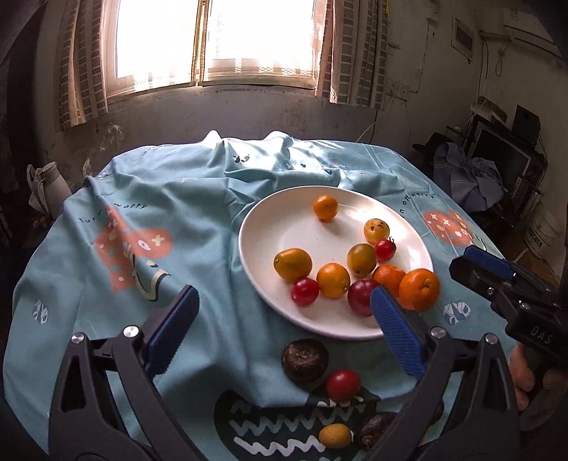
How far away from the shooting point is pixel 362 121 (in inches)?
40.67

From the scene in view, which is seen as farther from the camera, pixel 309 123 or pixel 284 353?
pixel 309 123

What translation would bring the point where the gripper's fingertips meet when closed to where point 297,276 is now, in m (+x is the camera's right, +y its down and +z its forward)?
(0.014, 0.019, 0.091)

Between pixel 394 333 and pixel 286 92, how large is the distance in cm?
104.6

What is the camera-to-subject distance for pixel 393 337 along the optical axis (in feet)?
0.261

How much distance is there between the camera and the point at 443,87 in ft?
2.923

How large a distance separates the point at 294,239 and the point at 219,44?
3.075 ft

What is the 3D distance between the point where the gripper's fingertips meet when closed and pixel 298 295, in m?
0.083

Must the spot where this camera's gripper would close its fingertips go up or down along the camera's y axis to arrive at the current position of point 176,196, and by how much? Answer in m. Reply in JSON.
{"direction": "up", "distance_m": 0.078}

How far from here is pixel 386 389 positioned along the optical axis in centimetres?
14.8

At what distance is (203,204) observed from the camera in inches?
12.17

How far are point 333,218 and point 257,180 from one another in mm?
144

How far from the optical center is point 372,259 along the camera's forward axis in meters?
0.237

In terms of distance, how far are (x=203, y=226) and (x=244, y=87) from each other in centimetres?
83.7

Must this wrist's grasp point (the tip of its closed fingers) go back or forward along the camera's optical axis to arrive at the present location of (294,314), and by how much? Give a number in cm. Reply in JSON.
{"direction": "forward", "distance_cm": 6.6}

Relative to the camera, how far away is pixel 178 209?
11.11 inches

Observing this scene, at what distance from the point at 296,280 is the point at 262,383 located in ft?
0.352

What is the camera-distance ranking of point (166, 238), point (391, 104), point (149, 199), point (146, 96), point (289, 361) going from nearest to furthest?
1. point (289, 361)
2. point (166, 238)
3. point (149, 199)
4. point (146, 96)
5. point (391, 104)

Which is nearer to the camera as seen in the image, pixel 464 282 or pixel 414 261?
pixel 464 282

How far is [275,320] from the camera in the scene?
0.204 metres

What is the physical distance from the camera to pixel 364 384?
0.155 m

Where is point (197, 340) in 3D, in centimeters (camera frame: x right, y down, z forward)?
(-7.2, 9.7, 15.2)

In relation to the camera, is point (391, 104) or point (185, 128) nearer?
point (185, 128)

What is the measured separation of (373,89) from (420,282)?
930 millimetres

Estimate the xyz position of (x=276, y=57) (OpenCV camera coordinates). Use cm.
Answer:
(-3.7, -75.5, 77.0)

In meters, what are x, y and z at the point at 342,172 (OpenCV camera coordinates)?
(0.116, -0.103, 0.412)

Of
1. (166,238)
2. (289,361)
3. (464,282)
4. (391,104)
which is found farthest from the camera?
(391,104)
